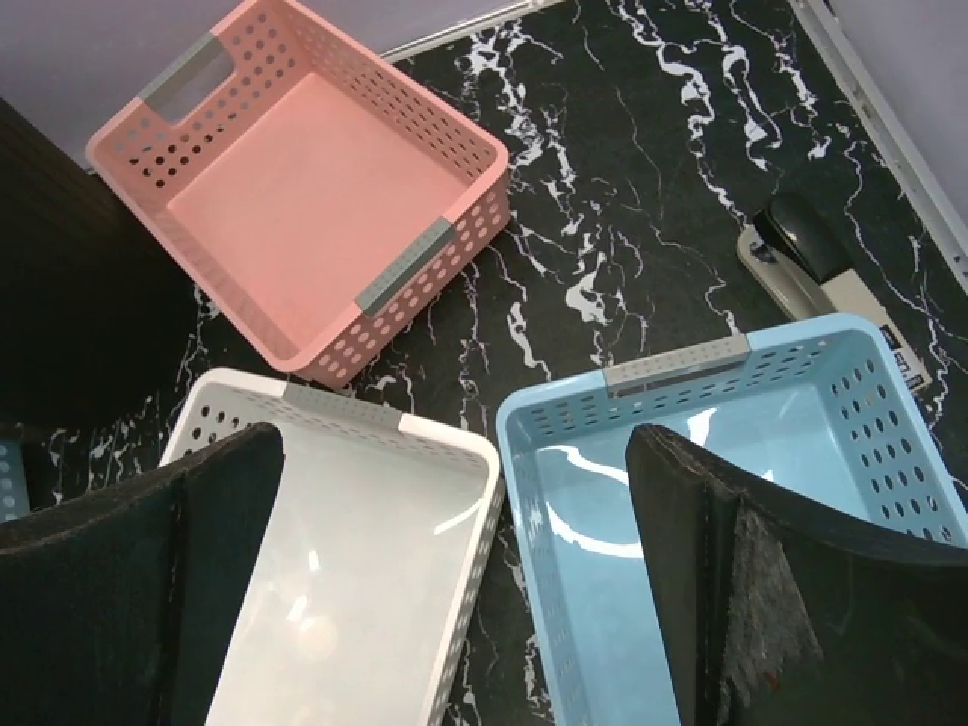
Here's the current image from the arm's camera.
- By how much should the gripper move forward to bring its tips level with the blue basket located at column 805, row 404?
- Looking down the gripper's axis, the fingertips are behind the blue basket located at column 805, row 404 by 0.139 m.
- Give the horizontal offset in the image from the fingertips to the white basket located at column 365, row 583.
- Measured left/right from the fingertips, the white basket located at column 365, row 583 sits 0.072 m left.
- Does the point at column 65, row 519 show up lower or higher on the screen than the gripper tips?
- The point at column 65, row 519 is lower in the camera image.
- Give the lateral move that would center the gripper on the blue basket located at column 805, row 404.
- The side-to-side move that centers the gripper on the blue basket located at column 805, row 404 is 0.217 m right.
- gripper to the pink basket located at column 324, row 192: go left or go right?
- To grasp the pink basket located at column 324, row 192, the jaws have to slide left.
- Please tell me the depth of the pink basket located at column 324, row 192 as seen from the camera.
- The pink basket located at column 324, row 192 has a depth from the camera of 0.510 m.
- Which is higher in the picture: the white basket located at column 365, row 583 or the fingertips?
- In the picture, the fingertips appear higher than the white basket located at column 365, row 583.
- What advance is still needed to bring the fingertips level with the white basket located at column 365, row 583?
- The approach-axis offset between the TCP and the white basket located at column 365, row 583 is 0.063 m.
